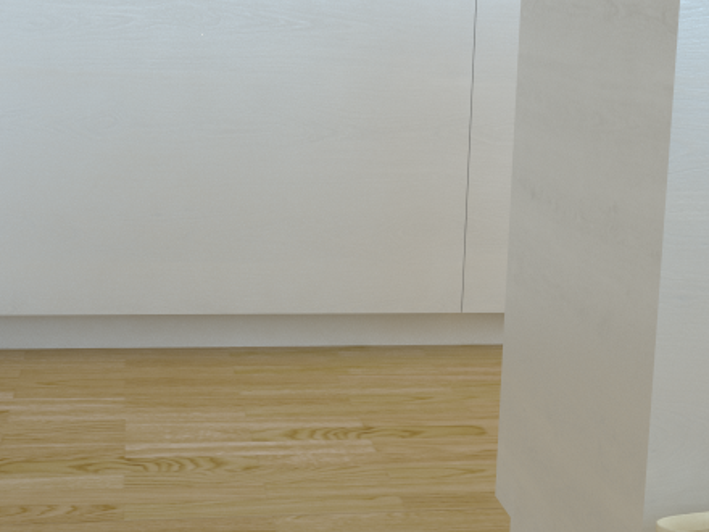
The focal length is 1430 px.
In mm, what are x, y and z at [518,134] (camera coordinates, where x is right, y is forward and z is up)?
(232, 2007, 186)

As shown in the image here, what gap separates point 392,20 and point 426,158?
0.32 meters

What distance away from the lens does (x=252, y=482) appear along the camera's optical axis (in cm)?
245

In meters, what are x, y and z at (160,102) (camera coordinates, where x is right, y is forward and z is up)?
(-0.42, 3.13, 0.36)

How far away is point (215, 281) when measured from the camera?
10.6ft

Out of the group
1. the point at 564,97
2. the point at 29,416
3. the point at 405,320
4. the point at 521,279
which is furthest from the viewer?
the point at 405,320

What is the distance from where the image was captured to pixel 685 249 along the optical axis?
146 centimetres

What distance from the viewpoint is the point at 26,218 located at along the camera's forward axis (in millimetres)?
3137

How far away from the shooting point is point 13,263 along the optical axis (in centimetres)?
315

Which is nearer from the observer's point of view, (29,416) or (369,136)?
(29,416)

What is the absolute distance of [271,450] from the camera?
8.60ft

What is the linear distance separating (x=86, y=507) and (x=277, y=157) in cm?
111

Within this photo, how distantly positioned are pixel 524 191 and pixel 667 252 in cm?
53

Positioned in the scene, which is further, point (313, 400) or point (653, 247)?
point (313, 400)

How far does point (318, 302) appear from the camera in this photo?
327 centimetres

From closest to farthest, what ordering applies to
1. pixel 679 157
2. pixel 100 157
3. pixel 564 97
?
pixel 679 157
pixel 564 97
pixel 100 157

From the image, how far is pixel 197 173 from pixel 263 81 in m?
0.25

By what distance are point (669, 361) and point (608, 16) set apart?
0.41m

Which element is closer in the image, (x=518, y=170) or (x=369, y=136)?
(x=518, y=170)

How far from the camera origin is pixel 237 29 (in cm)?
313

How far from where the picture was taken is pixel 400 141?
3.23 m

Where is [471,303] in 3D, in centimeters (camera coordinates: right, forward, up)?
(27, 333, -9)

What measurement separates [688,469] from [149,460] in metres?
1.27
